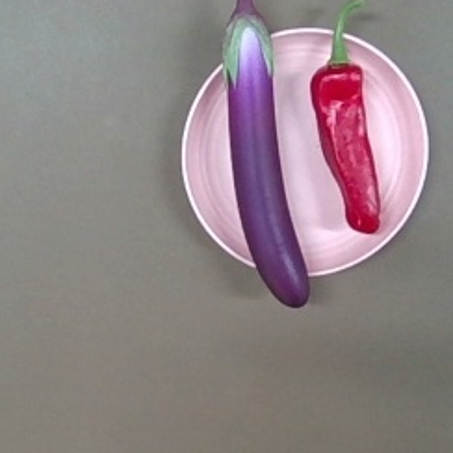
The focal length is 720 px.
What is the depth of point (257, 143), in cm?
54.4
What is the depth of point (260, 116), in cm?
54.0
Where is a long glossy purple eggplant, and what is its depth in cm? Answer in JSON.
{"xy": [268, 223], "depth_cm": 55.8}
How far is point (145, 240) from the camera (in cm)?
62.6
